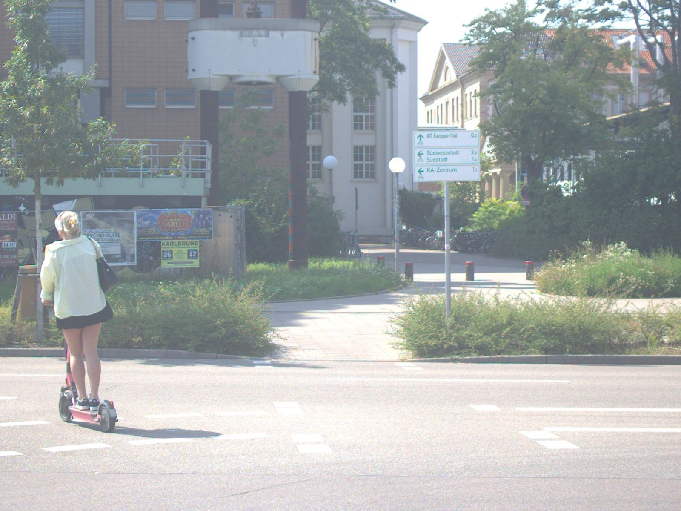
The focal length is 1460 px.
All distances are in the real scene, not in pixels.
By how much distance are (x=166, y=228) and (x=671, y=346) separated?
1375cm

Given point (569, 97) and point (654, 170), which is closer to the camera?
point (654, 170)

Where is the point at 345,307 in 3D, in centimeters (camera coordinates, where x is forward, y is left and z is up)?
(2928, -10, -103)

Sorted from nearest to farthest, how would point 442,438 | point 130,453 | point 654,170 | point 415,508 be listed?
point 415,508, point 130,453, point 442,438, point 654,170

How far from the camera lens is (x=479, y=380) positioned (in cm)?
1817

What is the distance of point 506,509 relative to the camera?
346 inches

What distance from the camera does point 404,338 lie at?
930 inches

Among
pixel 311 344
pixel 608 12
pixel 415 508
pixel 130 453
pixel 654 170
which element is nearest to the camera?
pixel 415 508

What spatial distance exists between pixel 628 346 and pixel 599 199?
111 feet

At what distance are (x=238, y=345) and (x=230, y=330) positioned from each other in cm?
30

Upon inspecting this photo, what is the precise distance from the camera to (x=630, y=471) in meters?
10.3

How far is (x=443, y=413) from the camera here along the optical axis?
47.0 ft

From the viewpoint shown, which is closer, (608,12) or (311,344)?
(311,344)

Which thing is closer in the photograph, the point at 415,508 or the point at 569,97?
the point at 415,508

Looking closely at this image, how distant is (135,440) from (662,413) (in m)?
5.41

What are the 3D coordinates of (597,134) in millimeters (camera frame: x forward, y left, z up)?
(57940, -10195, 4757)

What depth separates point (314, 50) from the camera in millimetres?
39259

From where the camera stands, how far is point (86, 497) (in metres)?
9.27

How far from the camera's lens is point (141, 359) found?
70.5 ft

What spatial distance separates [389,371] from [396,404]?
4.29 m

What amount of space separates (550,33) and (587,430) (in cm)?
5063

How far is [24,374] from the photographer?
61.8ft

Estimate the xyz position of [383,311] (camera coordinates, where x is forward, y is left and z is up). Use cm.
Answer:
(2802, -83, -108)
